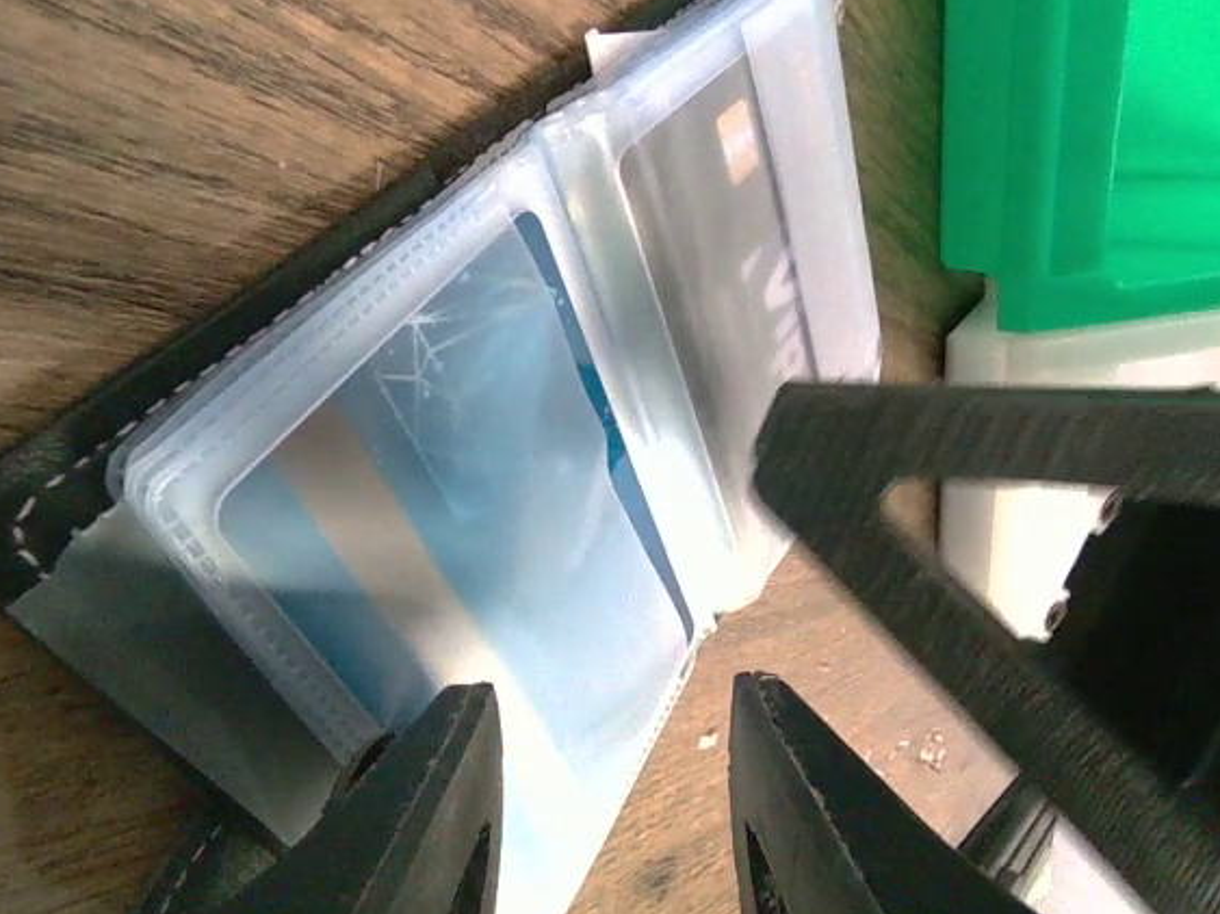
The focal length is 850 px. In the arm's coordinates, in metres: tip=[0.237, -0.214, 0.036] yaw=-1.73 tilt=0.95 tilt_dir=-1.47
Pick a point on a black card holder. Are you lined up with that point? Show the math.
Black card holder: at (35, 533)
Spot straight below the gripper: (489, 679)
Gap right in the image ≈ -0.044 m
Gap up in the image ≈ 0.031 m
Image right, in the arm's axes = (cos(yaw), sin(yaw)) = (cos(-1.73), sin(-1.73)) = (-0.159, -0.987)
Image up, in the arm's axes = (-sin(yaw), cos(yaw)) = (0.987, -0.159)
Move = gap right · image right + gap up · image up = -0.044 · (-0.159, -0.987) + 0.031 · (0.987, -0.159) = (0.038, 0.038) m
New position = tip + move = (0.237, -0.214) + (0.038, 0.038) = (0.275, -0.176) m
Distance to move = √(0.038² + 0.038²) = 0.054 m
Lined up (within 0.02 m)? 0.054 ≥ 0.02, so no
